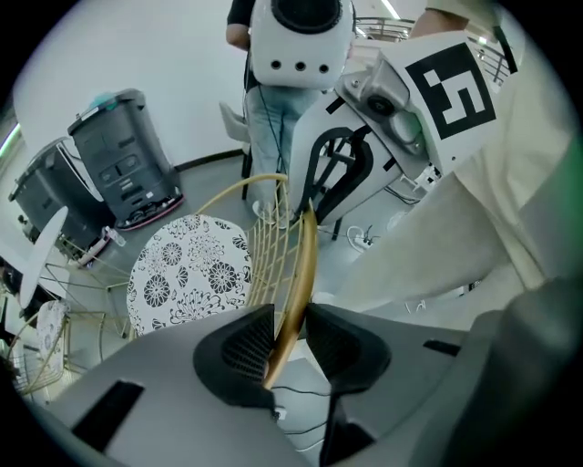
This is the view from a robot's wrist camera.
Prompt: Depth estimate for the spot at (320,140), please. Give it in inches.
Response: 3.8 in.

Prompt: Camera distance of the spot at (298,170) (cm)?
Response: 10.4 cm.

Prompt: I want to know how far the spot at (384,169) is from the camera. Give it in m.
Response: 0.105 m.

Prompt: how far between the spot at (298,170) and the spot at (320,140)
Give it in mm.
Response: 30 mm.

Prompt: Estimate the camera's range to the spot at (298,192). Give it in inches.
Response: 4.4 in.

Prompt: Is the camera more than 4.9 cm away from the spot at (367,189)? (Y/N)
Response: Y.

